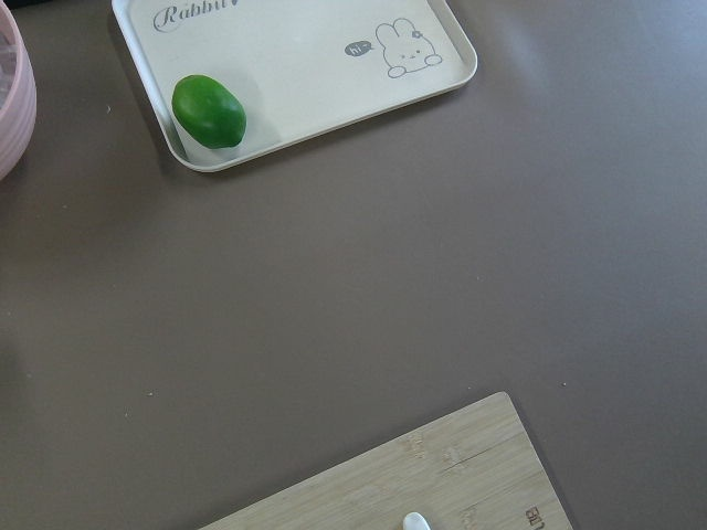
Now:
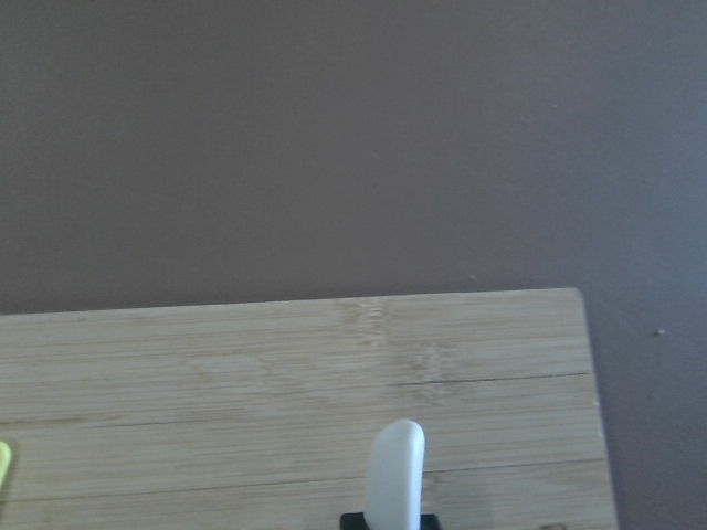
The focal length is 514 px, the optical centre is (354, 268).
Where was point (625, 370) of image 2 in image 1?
[538, 423]
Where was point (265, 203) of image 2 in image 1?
[342, 398]
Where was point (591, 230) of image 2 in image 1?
[502, 355]
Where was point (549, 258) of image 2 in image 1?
[488, 378]
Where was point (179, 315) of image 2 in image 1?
[328, 477]
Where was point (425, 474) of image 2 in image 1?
[467, 509]
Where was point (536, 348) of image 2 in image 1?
[496, 429]
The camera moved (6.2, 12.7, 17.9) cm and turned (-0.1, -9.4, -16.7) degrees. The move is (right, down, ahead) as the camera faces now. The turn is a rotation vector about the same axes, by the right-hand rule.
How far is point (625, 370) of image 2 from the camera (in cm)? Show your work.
In image 1: (538, 423)
Lens distortion: small
Corrected for the turn = (538, 423) rotated by (0.1, 9.4, 16.7) degrees = (581, 495)
Shift in y = 495 - 370 = 125 px
Pixels from centre = 495 - 268 = 227 px
Depth = (focal length · move down - pixels from centre · move ahead) / shift = (514 · 12.7 - 227 · 17.9) / 125 = (6527.8 - 4063.3) / 125 = 2464.5 / 125 = 19.7 cm
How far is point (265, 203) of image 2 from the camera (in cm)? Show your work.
In image 1: (342, 398)
Lens distortion: small
Corrected for the turn = (342, 398) rotated by (0.1, 9.4, 16.7) degrees = (388, 401)
Shift in y = 401 - 203 = 198 px
Pixels from centre = 401 - 268 = 133 px
Depth = (focal length · move down - pixels from centre · move ahead) / shift = (514 · 12.7 - 133 · 17.9) / 198 = (6527.8 - 2380.7) / 198 = 4147.1 / 198 = 20.9 cm
